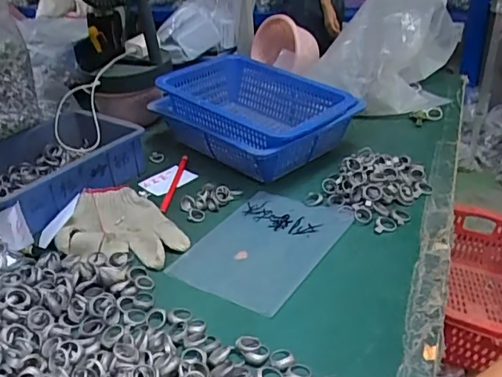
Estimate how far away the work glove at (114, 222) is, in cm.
63.8
